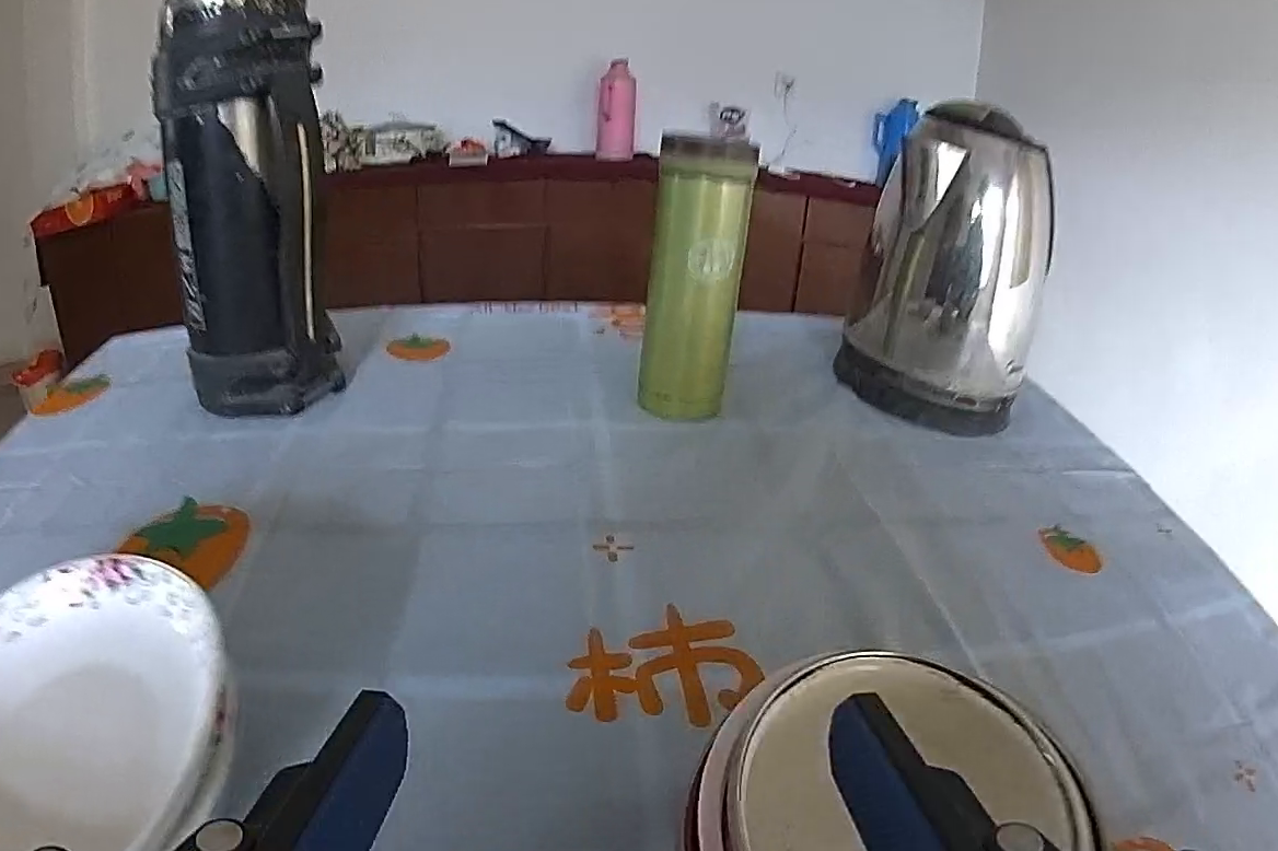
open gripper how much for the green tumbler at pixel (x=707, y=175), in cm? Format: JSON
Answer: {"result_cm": 5.6}
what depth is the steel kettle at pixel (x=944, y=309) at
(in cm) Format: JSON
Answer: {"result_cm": 44.1}
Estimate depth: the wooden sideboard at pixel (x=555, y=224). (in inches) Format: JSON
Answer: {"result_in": 76.9}
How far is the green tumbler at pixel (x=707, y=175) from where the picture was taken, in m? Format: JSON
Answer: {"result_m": 0.357}
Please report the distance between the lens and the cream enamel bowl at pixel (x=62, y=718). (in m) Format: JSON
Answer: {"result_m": 0.204}
